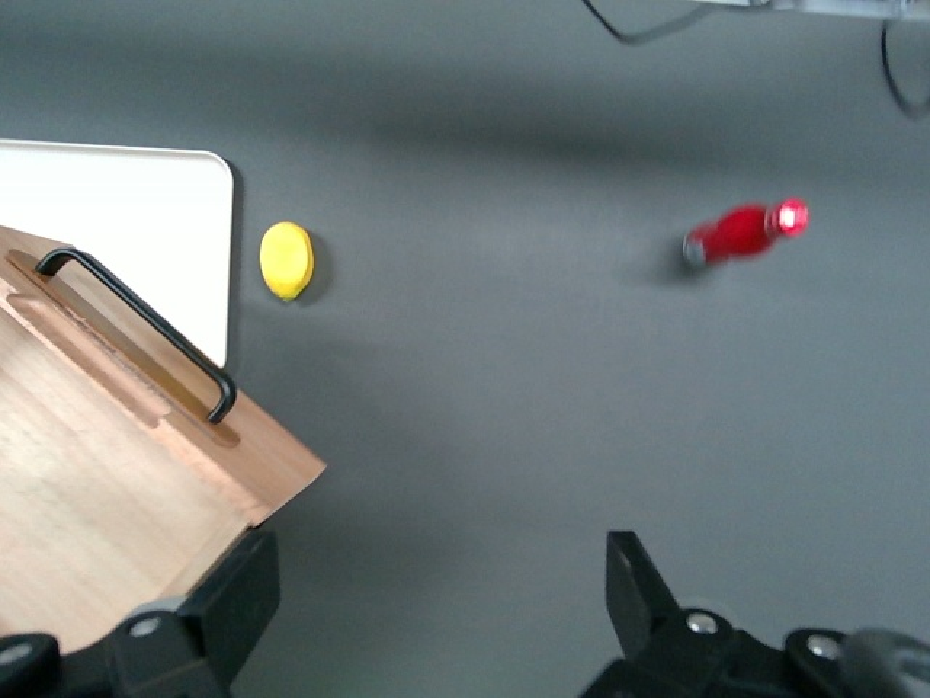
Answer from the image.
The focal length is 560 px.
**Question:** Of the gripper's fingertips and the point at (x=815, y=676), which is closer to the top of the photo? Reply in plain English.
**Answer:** The gripper's fingertips are closer to the top edge than the point at (x=815, y=676).

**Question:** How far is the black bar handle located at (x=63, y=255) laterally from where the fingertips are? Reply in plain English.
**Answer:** The lateral shift required before the jaws line up with the black bar handle located at (x=63, y=255) is 27.4 cm left.

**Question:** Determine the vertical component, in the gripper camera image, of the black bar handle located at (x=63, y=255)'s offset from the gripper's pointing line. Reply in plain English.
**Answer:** From the hand camera's perspective, the black bar handle located at (x=63, y=255) is offset from the gripper centerline by 8.8 cm up.

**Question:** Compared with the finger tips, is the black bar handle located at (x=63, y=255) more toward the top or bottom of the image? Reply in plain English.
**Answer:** The black bar handle located at (x=63, y=255) is closer to the top edge than the finger tips.

